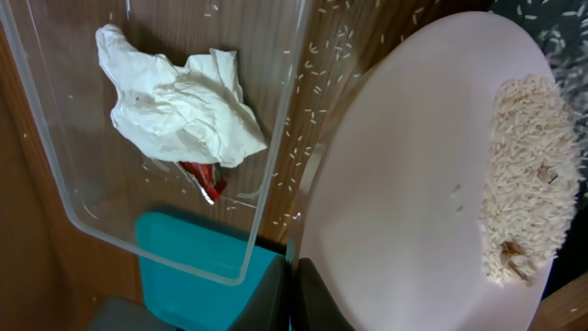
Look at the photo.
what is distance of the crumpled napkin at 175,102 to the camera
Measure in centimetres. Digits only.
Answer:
27
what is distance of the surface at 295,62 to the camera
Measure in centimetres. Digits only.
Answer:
26
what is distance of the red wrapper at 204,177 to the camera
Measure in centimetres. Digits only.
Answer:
31
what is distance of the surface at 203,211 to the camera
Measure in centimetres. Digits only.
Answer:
39
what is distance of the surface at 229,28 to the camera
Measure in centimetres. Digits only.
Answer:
25
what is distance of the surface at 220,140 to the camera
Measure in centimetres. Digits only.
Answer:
28
